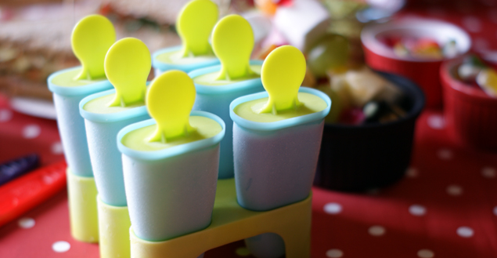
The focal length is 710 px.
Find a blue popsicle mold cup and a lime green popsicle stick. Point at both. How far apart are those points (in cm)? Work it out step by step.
Blue popsicle mold cup: pixel (171, 185), depth ≈ 38.4 cm
Lime green popsicle stick: pixel (171, 105), depth ≈ 38.0 cm
Gap in the image plane ≈ 4.3 cm
Depth gap = 38.4 - 38.0 = 0.4 cm
Total distance = sqrt(gap in the image plane^2 + depth gap^2) = sqrt(4.3^2 + 0.4^2) = 4.3 cm
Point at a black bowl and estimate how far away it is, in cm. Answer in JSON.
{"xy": [370, 147], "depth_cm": 50.7}
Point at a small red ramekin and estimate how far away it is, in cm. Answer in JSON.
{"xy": [409, 63], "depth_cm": 65.3}
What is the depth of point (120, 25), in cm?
60.1
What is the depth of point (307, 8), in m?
0.567
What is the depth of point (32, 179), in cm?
51.8
